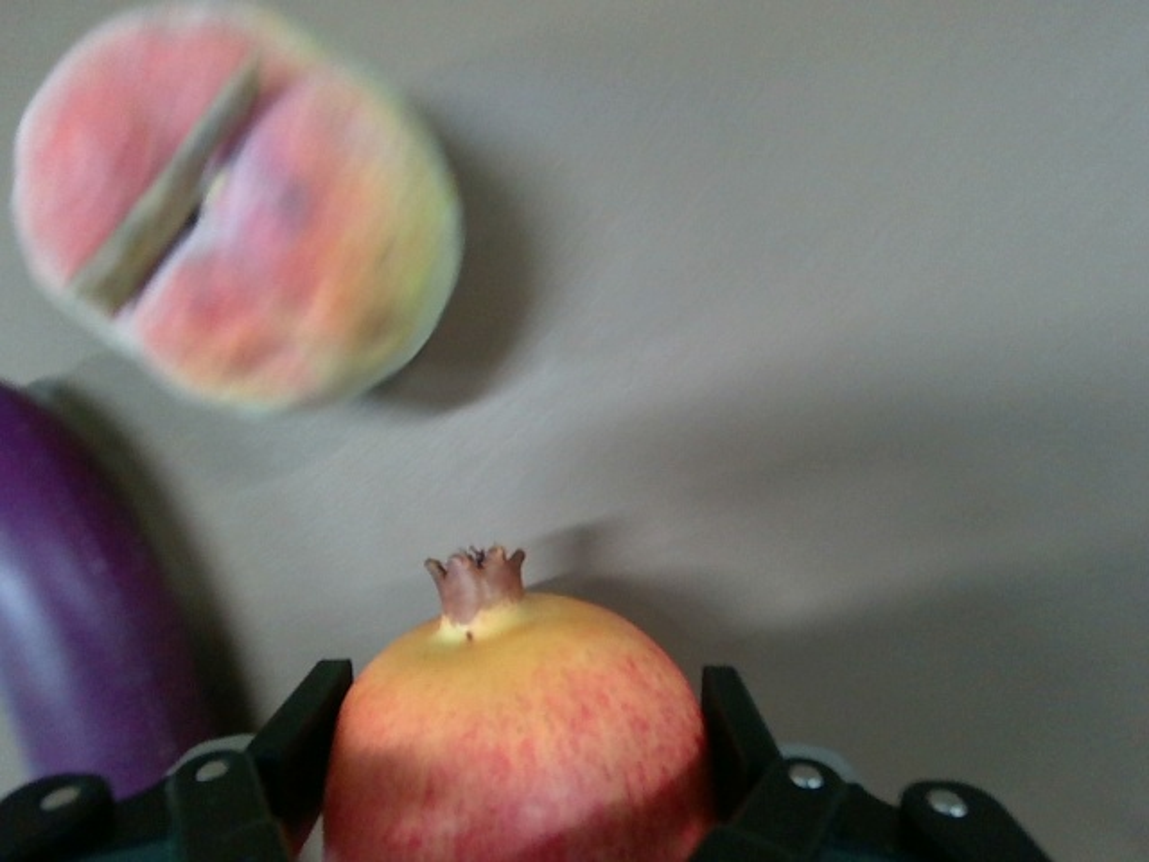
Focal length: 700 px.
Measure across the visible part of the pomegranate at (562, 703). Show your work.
True size ≈ 6.7 cm
Edges: (343, 703), (697, 703)
Size in pixels = 697 - 343 = 354 px
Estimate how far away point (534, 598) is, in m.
0.143
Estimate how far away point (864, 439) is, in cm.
16.7
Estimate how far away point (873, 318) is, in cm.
16.5
